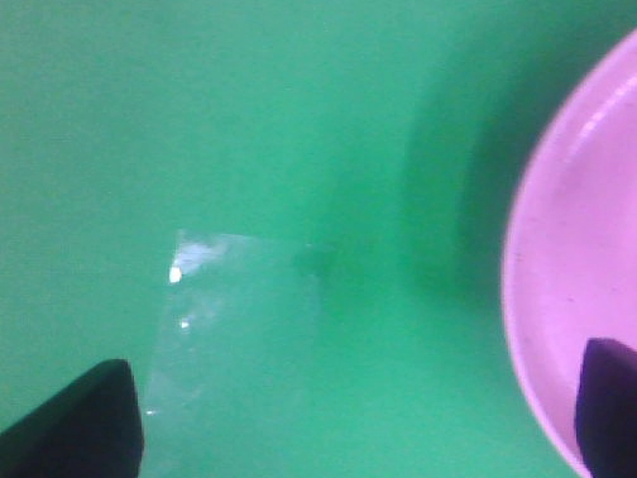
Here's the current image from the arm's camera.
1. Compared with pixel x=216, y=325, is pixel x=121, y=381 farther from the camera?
no
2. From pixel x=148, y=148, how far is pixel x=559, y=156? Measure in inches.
5.8
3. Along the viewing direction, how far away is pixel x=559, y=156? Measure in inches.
8.7
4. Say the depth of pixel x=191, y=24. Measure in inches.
8.8
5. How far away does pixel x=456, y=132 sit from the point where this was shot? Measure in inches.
9.0
